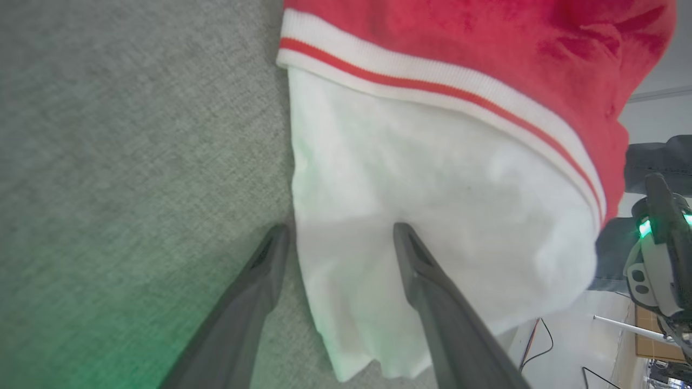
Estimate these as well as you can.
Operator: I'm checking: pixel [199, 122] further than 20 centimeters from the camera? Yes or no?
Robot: No
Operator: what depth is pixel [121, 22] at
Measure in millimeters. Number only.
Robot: 75
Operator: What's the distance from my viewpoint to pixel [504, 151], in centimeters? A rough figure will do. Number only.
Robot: 10
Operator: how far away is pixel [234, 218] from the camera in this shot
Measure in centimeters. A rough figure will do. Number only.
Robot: 9
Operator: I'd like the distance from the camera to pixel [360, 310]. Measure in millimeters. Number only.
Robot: 105
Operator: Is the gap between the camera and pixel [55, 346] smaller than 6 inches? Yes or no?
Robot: Yes
